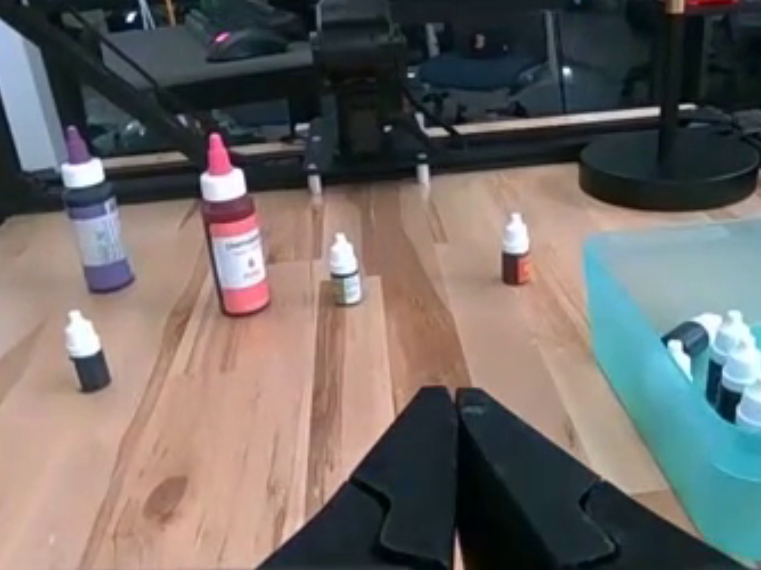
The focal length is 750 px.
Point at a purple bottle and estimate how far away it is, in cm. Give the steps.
Pixel: (89, 199)
Endpoints: (70, 128), (114, 290)
Apparent span = √((114 - 70)² + (290 - 128)²) = 168 px
Physical span ≈ 12.3 cm
Distance = focal length × physical span / apparent span = 750 × 12.3 / 168 = 54.9 cm
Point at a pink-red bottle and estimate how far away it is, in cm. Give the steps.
Pixel: (226, 208)
Endpoints: (213, 135), (248, 314)
Apparent span = √((248 - 213)² + (314 - 135)²) = 182 px
Physical span ≈ 12.0 cm
Distance = focal length × physical span / apparent span = 750 × 12.0 / 182 = 49.5 cm
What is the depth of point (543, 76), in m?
3.604
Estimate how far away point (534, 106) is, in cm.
364.3
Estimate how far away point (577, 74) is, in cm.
396.7
